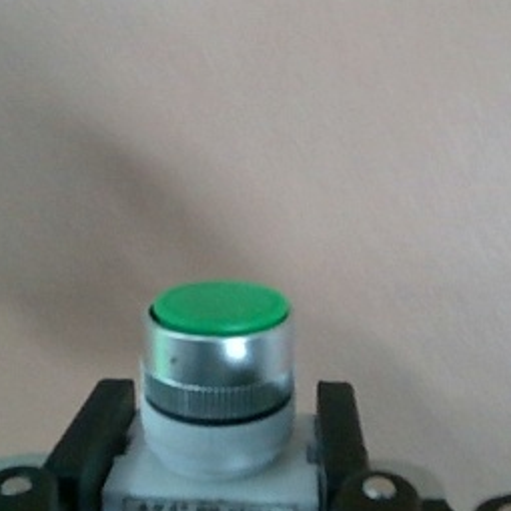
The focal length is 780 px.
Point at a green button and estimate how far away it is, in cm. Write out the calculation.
Position in the image: (217, 309)
Opposite edges: (153, 308), (287, 308)
Apparent size = 287 - 153 = 134 px
Real size ≈ 2.4 cm
Distance = focal length * real size / apparent size = 780 * 2.4 / 134 = 14.0 cm
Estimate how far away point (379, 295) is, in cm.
22.6
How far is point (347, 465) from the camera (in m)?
0.127
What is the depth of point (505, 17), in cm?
21.9
